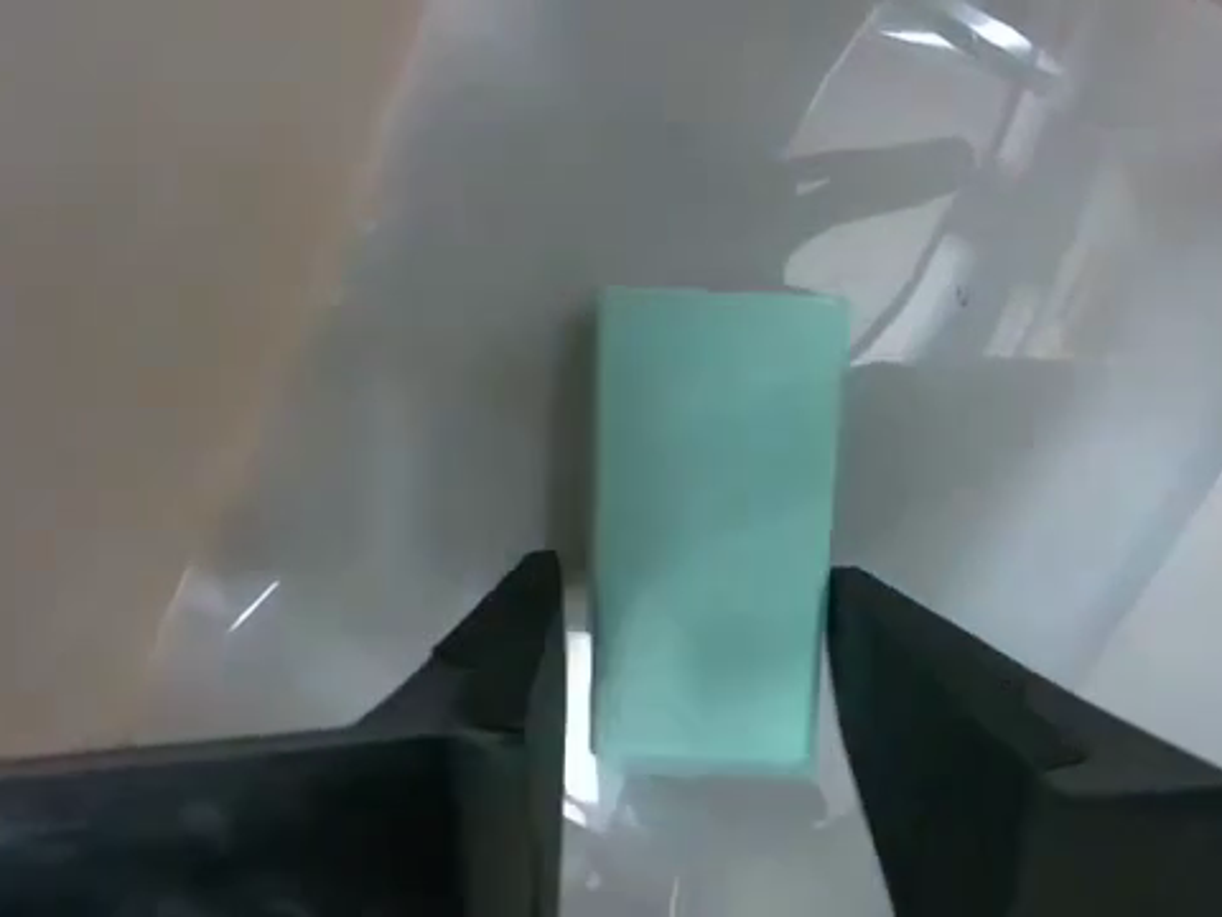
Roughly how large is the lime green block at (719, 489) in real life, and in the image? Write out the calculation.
Actual size: about 6.1 cm
Edges: (712, 774), (724, 293)
Size in pixels = sqrt((724 - 712)^2 + (774 - 293)^2) = 481 px
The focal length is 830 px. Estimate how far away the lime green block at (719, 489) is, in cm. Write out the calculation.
Distance from the camera = focal length * actual size / size in pixels = 830 * 6.1 / 481 = 10.5 cm
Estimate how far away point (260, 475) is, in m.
0.115
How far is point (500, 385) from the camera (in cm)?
11.3
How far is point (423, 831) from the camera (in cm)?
4.1
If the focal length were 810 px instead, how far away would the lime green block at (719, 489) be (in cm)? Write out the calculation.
Distance from the camera = focal length * actual size / size in pixels = 810 * 6.1 / 481 = 10.3 cm
